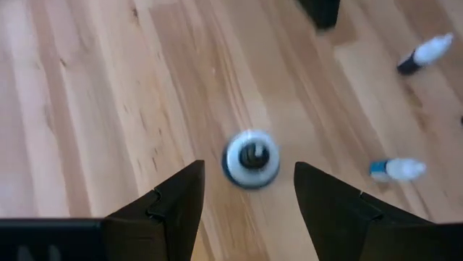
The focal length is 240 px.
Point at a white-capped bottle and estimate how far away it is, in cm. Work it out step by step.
Position in the image: (431, 50)
Edges: (421, 44), (431, 63)
Size in the image = sqrt((431 - 421)^2 + (63 - 44)^2) = 21 px
Actual size ≈ 1.8 cm
Distance from the camera = focal length * actual size / size in the image = 240 * 1.8 / 21 = 20.6 cm
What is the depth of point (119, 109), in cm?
22.4
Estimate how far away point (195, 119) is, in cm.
22.2
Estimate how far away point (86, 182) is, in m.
0.209
